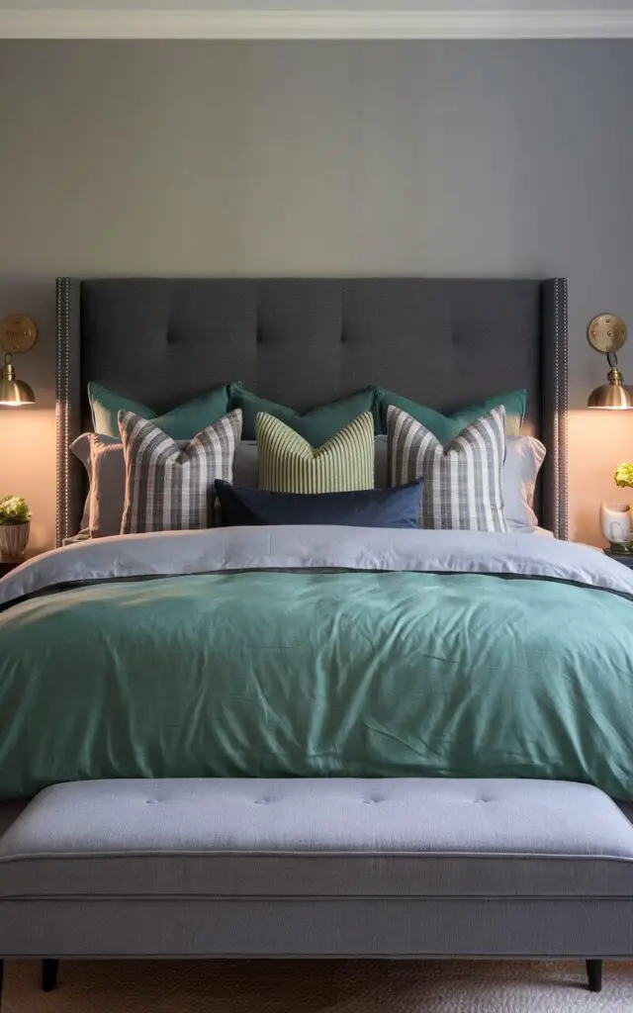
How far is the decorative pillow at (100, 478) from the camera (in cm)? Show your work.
Opposite edges: (92, 432), (102, 537)
Physical span ≈ 39.5 cm
Span in pixels = sqrt((102 - 92)^2 + (537 - 432)^2) = 105 px
Focal length ≈ 1030 px
Distance = focal length * physical span / span in pixels = 1030 * 39.5 / 105 = 387.5 cm
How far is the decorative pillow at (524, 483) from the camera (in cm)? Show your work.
Opposite edges: (527, 435), (516, 529)
Physical span ≈ 36.5 cm
Span in pixels = sqrt((527 - 516)^2 + (529 - 435)^2) = 95 px
Distance = focal length * physical span / span in pixels = 1030 * 36.5 / 95 = 395.7 cm
